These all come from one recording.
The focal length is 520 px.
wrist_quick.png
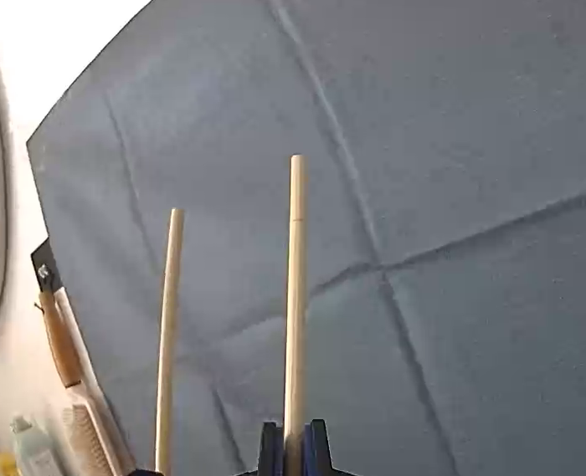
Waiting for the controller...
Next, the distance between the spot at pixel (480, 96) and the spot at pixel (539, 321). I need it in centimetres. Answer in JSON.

{"value_cm": 13.6}

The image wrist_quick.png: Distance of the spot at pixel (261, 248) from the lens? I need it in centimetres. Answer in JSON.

{"value_cm": 38.6}

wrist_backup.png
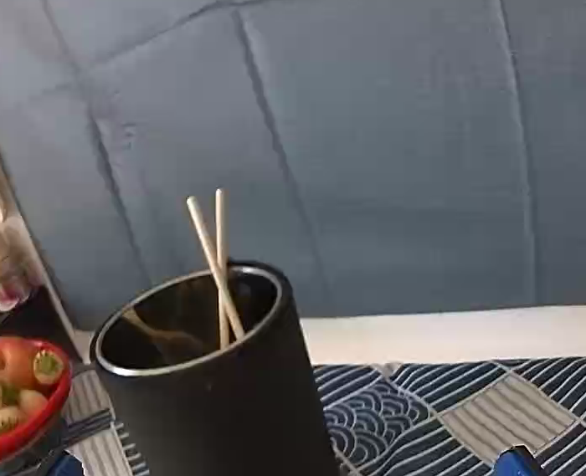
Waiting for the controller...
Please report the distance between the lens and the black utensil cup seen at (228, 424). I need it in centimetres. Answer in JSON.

{"value_cm": 21.7}

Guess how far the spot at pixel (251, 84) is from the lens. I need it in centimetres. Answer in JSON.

{"value_cm": 43.1}

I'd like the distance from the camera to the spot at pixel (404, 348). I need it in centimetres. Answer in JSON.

{"value_cm": 44.3}

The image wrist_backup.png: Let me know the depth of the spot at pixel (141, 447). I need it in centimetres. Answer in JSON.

{"value_cm": 23.7}

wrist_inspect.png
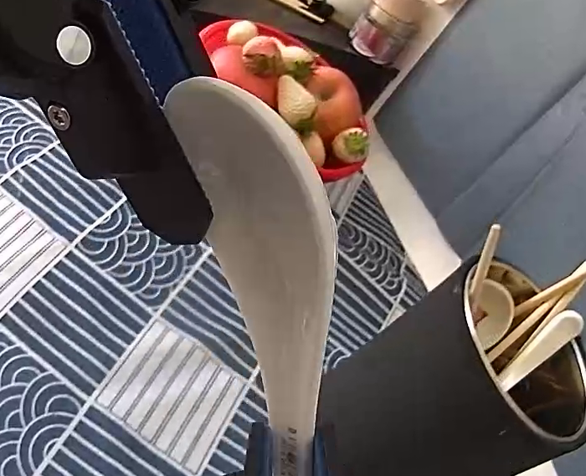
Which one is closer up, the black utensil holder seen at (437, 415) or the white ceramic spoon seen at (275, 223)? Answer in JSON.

{"value": "white ceramic spoon"}

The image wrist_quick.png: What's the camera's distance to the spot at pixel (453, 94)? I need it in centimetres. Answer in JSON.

{"value_cm": 29.4}

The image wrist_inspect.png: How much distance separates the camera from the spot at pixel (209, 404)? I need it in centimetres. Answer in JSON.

{"value_cm": 29.8}

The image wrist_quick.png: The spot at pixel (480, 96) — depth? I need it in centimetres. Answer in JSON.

{"value_cm": 28.5}

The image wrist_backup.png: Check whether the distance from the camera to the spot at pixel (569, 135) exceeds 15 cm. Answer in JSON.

{"value": true}

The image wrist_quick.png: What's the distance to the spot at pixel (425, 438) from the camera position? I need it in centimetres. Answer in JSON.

{"value_cm": 32.0}

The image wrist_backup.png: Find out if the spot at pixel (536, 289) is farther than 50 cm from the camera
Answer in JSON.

{"value": false}

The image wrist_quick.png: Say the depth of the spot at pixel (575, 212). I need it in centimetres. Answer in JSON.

{"value_cm": 25.8}

